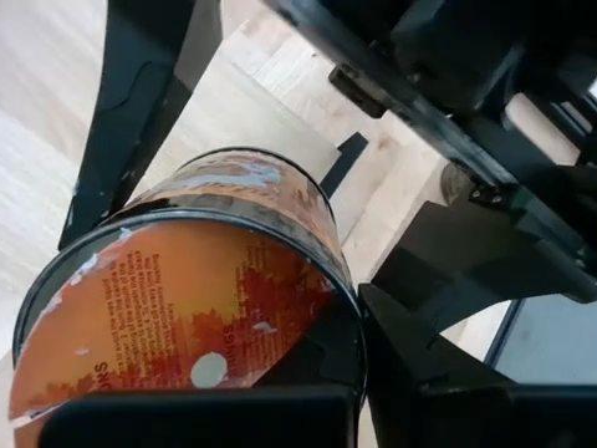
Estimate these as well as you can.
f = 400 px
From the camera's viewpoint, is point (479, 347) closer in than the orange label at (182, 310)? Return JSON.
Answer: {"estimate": false}
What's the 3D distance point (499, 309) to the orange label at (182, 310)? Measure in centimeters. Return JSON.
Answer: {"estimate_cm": 51.6}
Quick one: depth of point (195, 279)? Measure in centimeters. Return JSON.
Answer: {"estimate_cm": 8.7}
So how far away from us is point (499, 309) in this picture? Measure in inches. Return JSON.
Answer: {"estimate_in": 20.0}
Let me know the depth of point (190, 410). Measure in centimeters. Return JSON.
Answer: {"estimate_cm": 3.6}
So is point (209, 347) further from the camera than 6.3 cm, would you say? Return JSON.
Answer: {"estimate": true}
